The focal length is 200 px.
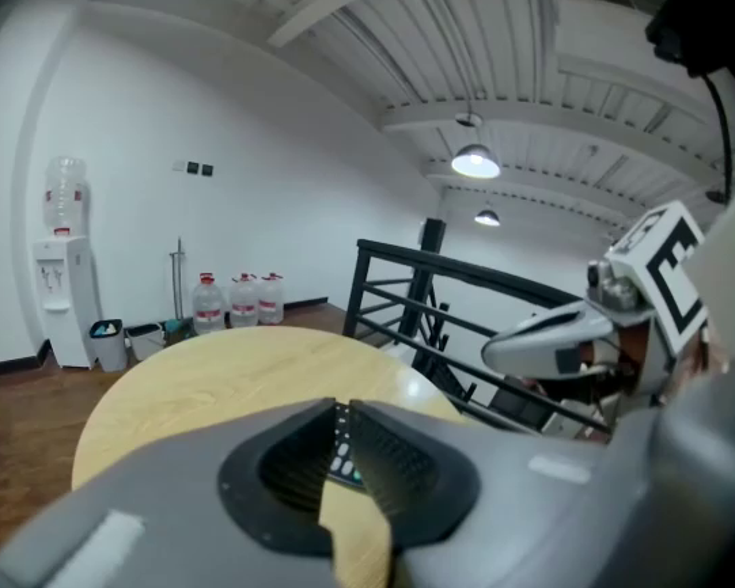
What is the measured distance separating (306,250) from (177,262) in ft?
4.356

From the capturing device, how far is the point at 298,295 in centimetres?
234.5

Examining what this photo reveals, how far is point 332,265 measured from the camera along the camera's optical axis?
8.780 feet

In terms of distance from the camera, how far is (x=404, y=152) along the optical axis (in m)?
3.199

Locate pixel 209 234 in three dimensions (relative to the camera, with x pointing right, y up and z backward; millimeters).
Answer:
(-1235, 497, -1325)

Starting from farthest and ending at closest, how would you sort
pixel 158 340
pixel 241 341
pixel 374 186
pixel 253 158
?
pixel 374 186
pixel 253 158
pixel 158 340
pixel 241 341

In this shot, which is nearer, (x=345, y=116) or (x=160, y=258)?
(x=160, y=258)

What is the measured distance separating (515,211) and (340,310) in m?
5.129

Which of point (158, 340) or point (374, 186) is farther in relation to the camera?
point (374, 186)

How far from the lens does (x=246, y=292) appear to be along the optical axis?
1588 millimetres

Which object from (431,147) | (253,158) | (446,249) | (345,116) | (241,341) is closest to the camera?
(241,341)

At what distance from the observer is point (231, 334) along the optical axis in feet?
1.301

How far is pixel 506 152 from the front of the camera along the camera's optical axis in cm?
274.0

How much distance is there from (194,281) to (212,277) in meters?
0.174

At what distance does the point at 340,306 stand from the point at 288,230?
148.6cm

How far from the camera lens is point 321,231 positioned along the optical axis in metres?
2.331

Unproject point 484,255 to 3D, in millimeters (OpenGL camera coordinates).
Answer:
(3103, 1015, -5157)

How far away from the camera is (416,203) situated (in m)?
4.156

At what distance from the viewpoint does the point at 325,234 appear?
239.7cm

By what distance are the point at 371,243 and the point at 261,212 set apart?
4.221 feet

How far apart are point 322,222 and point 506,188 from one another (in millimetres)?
4568

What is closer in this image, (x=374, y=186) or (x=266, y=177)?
(x=266, y=177)

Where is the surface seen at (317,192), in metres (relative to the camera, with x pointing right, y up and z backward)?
(-0.527, 1.128, -2.088)
